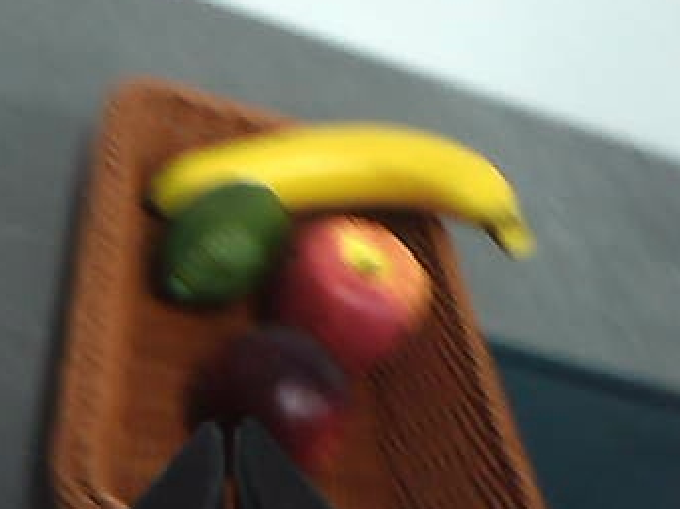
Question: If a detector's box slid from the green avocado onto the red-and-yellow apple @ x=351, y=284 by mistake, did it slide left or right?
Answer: Right.

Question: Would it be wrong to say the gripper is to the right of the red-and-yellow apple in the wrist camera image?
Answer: Yes.

